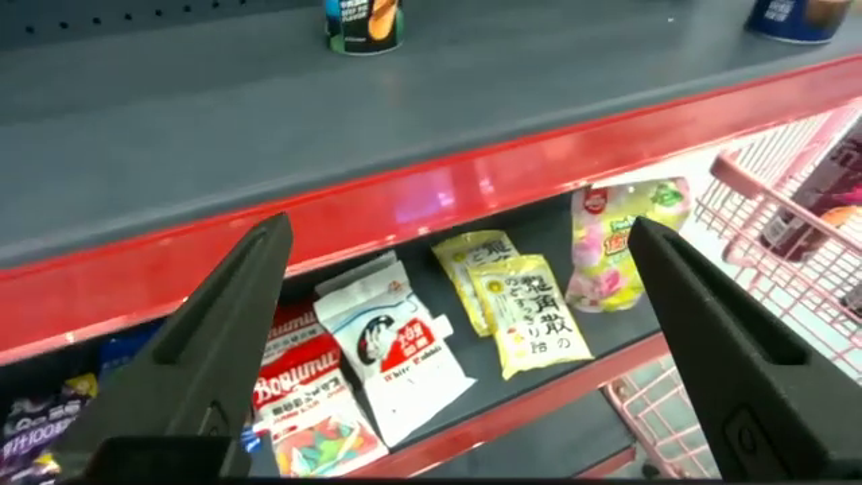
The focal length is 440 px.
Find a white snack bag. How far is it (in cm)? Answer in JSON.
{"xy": [375, 317], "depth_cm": 61.5}
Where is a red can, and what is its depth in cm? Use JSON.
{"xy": [827, 194], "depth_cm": 56.7}
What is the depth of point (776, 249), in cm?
63.7
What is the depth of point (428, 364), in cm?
58.8
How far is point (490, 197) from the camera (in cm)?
26.2
